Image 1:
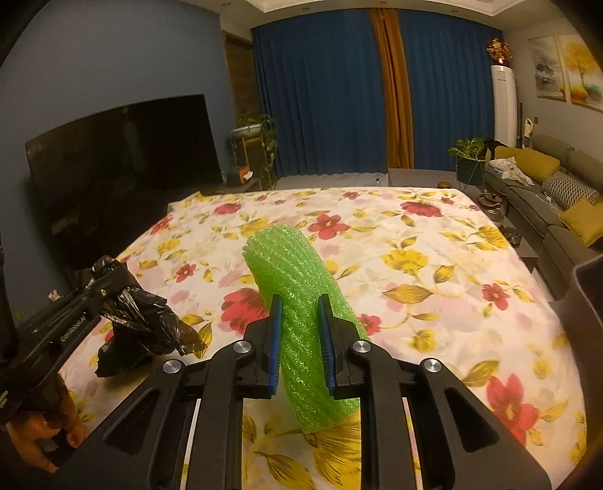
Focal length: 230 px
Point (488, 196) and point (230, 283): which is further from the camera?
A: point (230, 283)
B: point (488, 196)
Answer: B
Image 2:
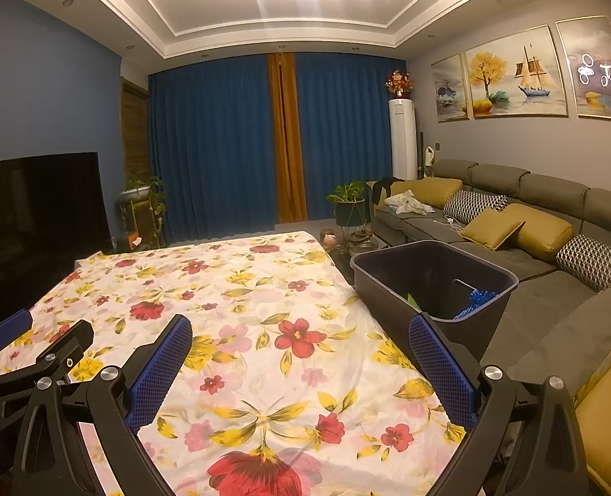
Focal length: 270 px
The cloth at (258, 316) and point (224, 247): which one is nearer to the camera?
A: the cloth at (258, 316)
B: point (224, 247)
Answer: A
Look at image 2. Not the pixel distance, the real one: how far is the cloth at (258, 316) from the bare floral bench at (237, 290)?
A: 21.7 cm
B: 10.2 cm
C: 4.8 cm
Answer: B
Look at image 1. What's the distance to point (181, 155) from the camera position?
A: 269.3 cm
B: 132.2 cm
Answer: B
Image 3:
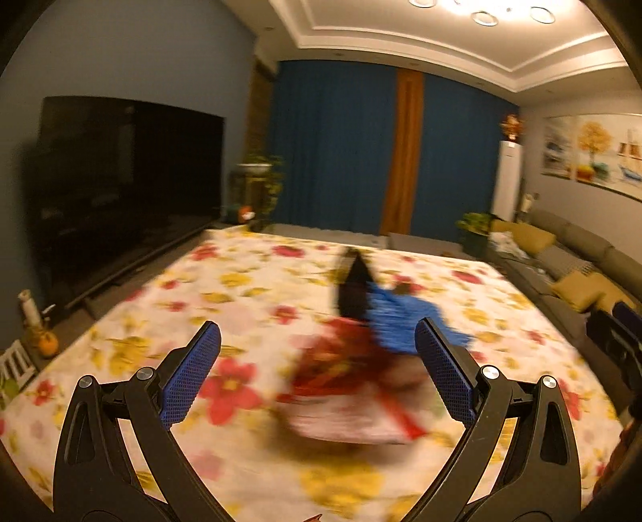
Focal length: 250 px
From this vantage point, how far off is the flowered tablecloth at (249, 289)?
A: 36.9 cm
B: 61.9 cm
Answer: A
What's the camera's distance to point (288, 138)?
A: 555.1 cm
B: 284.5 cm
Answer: B
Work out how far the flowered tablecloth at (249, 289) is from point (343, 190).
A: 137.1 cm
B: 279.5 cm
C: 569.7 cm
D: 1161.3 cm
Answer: B
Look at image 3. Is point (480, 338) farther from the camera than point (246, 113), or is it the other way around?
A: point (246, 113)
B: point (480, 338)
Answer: A
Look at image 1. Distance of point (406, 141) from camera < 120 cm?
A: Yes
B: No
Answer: B
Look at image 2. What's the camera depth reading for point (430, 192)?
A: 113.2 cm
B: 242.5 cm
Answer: B
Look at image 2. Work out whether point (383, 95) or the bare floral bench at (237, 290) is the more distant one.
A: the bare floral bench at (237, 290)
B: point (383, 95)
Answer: B
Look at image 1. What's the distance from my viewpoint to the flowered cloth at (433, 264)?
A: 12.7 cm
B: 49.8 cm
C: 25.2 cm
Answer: C
